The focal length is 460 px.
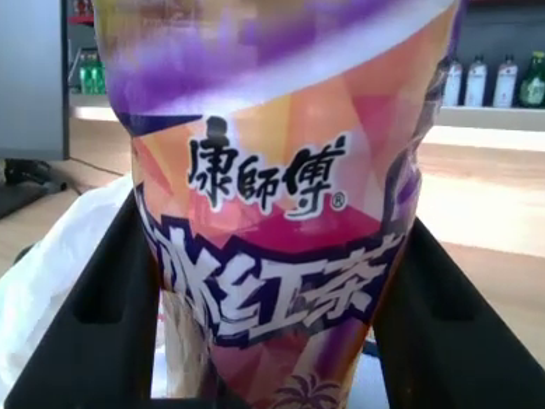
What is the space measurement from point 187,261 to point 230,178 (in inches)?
0.76

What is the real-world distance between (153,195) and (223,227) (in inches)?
0.58

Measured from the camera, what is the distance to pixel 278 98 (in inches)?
2.45

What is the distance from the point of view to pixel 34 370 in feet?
0.23

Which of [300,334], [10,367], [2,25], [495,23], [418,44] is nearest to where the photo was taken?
[418,44]

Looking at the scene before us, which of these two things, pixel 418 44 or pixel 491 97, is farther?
pixel 491 97

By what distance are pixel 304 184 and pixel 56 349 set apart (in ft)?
0.16

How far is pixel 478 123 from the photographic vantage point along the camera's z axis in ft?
1.74

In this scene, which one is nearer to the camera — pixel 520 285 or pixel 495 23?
pixel 520 285

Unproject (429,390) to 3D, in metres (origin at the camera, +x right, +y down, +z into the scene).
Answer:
(0.025, 0.030, 0.078)

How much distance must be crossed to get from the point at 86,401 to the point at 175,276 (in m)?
0.03

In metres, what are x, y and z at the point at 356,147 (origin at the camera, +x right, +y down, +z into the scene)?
(0.012, -0.008, 0.068)

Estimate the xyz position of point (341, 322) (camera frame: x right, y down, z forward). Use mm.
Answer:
(13, 22, 88)

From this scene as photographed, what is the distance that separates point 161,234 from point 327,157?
0.03m

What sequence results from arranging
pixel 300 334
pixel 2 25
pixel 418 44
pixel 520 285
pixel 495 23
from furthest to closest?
pixel 495 23 > pixel 2 25 > pixel 520 285 > pixel 300 334 > pixel 418 44

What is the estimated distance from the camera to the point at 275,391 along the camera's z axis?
93 millimetres

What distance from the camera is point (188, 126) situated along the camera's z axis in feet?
0.22

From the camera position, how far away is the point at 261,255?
2.94 inches

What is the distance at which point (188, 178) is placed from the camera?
71 mm

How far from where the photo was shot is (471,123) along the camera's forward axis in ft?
1.74

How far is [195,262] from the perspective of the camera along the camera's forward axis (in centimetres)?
7.8

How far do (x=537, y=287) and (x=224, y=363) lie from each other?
55.0 centimetres

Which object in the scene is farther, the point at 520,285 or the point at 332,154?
the point at 520,285
